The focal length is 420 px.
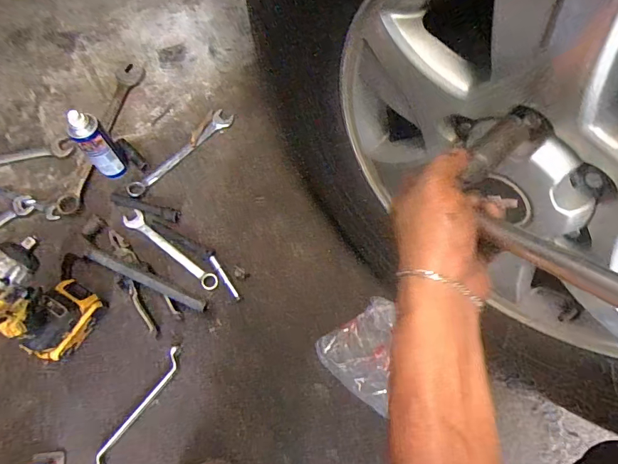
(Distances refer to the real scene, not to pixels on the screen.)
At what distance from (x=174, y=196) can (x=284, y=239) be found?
0.746 feet

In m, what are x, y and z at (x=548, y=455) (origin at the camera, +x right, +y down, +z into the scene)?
(0.360, 0.336, 0.624)

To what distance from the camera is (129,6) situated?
3.184 ft

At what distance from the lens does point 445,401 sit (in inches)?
9.34

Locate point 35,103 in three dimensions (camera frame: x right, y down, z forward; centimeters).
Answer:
(-57.5, -27.0, 87.2)

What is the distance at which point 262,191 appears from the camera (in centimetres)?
77.5

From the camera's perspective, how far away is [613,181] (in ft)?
1.036

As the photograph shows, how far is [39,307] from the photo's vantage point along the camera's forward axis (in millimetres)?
567

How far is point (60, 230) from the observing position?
0.734 meters

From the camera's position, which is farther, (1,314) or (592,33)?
(1,314)

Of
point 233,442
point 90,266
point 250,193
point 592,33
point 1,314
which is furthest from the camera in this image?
point 250,193

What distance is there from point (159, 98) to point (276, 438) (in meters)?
0.688

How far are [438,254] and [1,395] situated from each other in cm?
81.1

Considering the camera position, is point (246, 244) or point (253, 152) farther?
point (253, 152)

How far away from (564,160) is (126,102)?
81.2 cm

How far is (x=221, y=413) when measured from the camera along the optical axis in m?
0.630

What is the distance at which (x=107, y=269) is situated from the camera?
0.702m

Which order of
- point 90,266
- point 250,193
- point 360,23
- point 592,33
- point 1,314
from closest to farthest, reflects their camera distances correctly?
point 592,33 < point 360,23 < point 1,314 < point 90,266 < point 250,193

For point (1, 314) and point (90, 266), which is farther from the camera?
point (90, 266)

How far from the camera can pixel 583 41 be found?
0.262 metres

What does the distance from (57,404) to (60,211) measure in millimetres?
332

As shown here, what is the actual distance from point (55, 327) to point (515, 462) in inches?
28.01

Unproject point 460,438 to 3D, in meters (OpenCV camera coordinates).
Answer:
(0.084, 0.115, 0.231)
